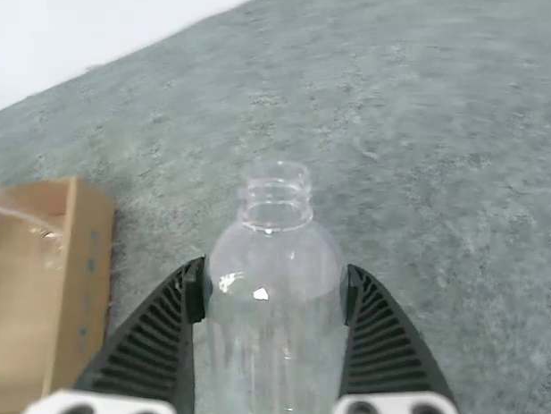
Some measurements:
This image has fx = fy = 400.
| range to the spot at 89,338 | 28.1 cm |
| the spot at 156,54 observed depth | 46.0 cm |
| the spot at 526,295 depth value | 27.0 cm |
